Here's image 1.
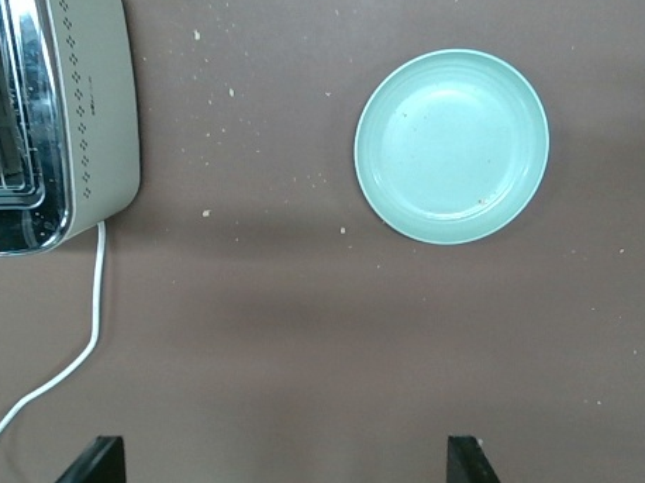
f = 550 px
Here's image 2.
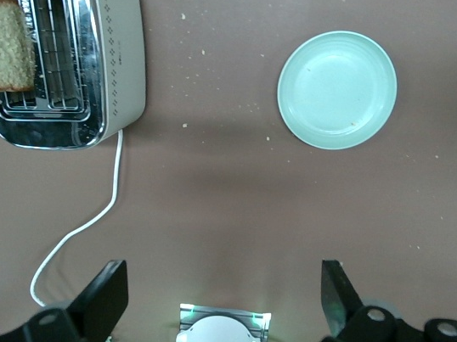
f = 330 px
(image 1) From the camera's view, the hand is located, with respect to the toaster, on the right.
